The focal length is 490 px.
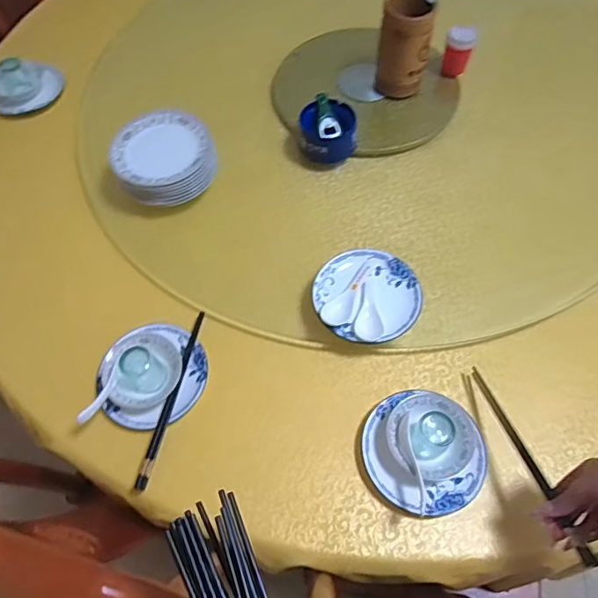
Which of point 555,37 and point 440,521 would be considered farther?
point 555,37

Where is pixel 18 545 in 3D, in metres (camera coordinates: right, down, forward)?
(-0.241, 0.212, 0.414)

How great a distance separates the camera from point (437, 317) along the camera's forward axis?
751 millimetres

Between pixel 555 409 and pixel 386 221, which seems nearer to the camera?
pixel 555 409

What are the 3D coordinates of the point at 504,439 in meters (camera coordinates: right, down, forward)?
(0.273, 0.188, 0.660)

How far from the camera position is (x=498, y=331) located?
0.737 meters

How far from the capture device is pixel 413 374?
71.5cm

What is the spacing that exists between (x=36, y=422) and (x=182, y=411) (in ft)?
0.688

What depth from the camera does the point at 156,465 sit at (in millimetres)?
639

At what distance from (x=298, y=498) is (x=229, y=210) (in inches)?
20.08

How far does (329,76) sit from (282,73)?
9.8 cm

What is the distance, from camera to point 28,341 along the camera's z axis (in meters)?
0.741

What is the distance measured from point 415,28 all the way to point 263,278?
50.2cm

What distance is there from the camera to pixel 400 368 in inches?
28.24

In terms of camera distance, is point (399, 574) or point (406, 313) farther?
point (406, 313)

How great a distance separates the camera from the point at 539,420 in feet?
2.225

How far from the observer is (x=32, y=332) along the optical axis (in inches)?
29.53

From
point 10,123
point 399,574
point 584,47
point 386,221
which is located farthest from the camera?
point 584,47

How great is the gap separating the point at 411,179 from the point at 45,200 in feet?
2.205

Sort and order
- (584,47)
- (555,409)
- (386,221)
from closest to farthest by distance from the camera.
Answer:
(555,409), (386,221), (584,47)

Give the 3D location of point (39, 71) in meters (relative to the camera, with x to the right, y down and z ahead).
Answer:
(-0.533, -0.466, 0.989)

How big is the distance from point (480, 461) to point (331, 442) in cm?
19.4

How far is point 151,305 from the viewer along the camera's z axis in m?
0.790
